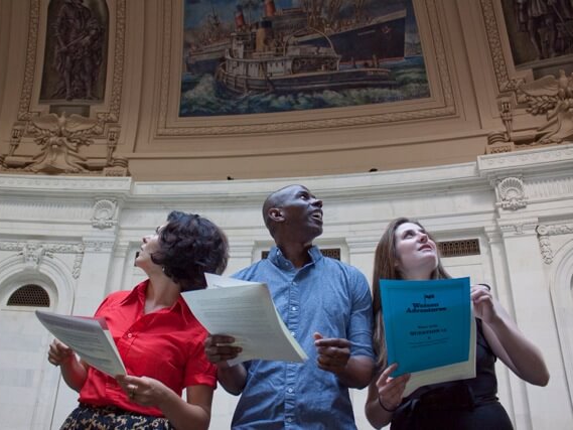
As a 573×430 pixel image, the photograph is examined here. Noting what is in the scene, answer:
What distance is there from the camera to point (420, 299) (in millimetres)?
2411

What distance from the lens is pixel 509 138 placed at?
1111cm

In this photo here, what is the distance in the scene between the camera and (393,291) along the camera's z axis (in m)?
2.41

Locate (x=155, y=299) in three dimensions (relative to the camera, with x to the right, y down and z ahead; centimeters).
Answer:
(-75, 48, 315)

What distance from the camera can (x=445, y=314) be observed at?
2.43 meters

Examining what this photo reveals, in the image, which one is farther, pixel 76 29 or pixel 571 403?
pixel 76 29

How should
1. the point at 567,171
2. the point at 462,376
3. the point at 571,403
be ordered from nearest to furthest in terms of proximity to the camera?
the point at 462,376
the point at 571,403
the point at 567,171

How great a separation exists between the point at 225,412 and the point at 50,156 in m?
7.12

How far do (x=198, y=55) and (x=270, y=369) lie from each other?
11615mm

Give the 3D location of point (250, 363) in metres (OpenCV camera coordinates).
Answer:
(-0.20, 0.83, 3.09)

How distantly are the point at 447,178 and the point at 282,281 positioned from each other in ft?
25.7

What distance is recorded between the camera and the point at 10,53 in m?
13.4

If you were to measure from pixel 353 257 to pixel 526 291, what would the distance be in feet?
9.65

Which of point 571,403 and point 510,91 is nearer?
point 571,403

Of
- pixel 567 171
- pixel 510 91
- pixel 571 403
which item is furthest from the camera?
pixel 510 91

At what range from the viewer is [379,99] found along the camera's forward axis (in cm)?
1252

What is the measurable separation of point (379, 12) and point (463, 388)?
11.3 m

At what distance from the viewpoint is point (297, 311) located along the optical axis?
3.03 meters

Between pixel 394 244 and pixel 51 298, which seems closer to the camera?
pixel 394 244

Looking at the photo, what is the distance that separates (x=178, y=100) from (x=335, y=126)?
388cm

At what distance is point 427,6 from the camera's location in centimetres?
1232

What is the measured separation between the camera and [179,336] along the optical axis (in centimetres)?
292

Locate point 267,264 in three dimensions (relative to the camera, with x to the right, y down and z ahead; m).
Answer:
(-0.12, 0.30, 3.36)
